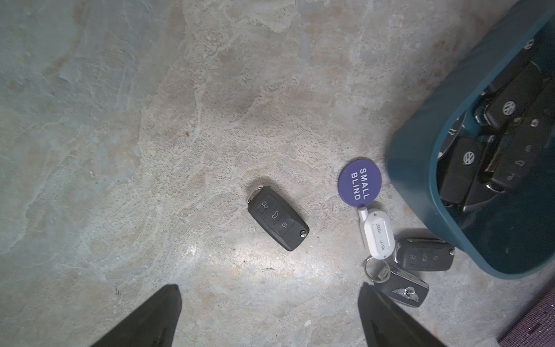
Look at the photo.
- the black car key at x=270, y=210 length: 0.07 m
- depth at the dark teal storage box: 0.19 m
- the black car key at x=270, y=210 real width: 0.03 m
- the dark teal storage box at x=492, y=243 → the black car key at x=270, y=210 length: 0.23 m
